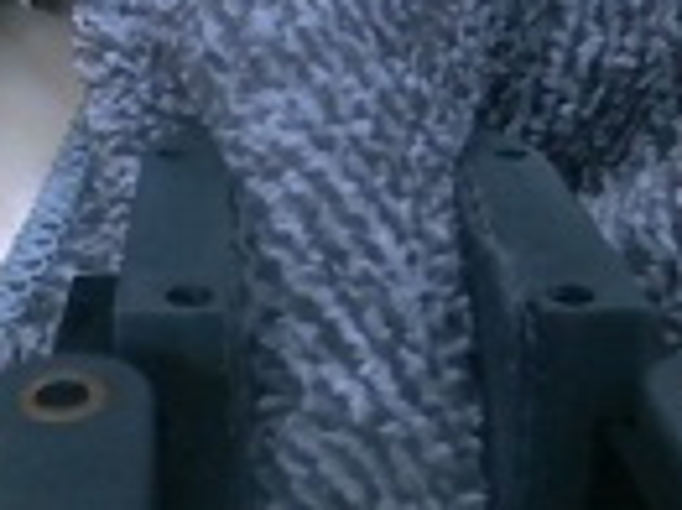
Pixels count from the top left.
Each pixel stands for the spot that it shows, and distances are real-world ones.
> What's the straight distance from the spot at pixel (x=491, y=288) over to the spot at pixel (x=163, y=70)?
3.6 cm.
> In this photo, does the spot at pixel (x=226, y=252) lie less than 10 cm from the point the shot was taken from?
Yes.
> Camera distance of the spot at pixel (x=622, y=189)?
9.2 cm.
> Estimate depth: the spot at pixel (x=163, y=70).
9.3 cm.
